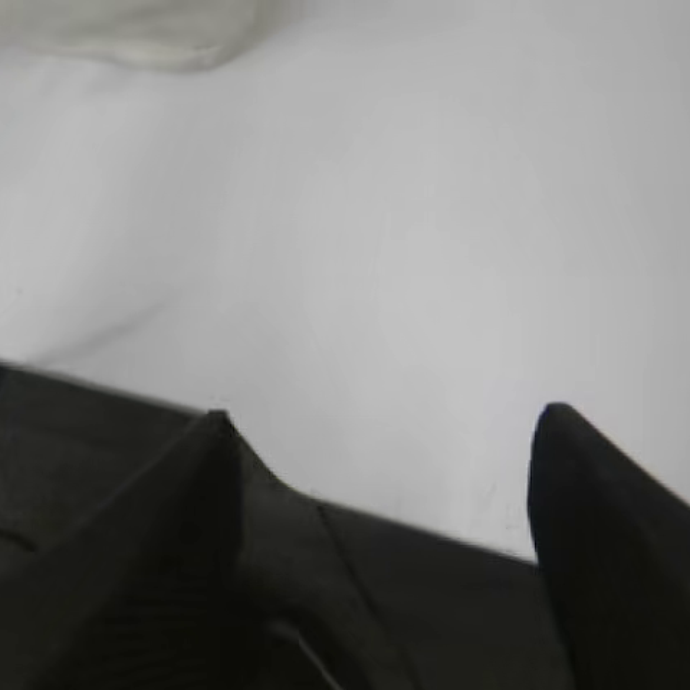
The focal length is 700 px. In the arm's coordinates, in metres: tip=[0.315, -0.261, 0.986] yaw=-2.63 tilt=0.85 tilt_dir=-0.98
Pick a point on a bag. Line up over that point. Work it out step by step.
Bag: pixel (120, 32)
Spot straight below the gripper: (422, 564)
Offset right in the picture ≈ -0.149 m
Offset up in the picture ≈ 0.268 m
Picture right, in the arm's axes = (cos(yaw), sin(yaw)) = (cos(-2.63), sin(-2.63)) = (-0.872, -0.490)
Picture up, in the arm's axes = (-sin(yaw), cos(yaw)) = (0.490, -0.872)
Move = offset right * picture right + offset up * picture up = -0.149 * (-0.872, -0.490) + 0.268 * (0.490, -0.872) = (0.261, -0.161) m
New position = tip + move = (0.315, -0.261) + (0.261, -0.161) = (0.576, -0.422) m
Length of the move = sqrt(0.261^2 + (-0.161)^2) = 0.307 m
Lined up before moving (within 0.02 m)? 0.307 >= 0.02, so no
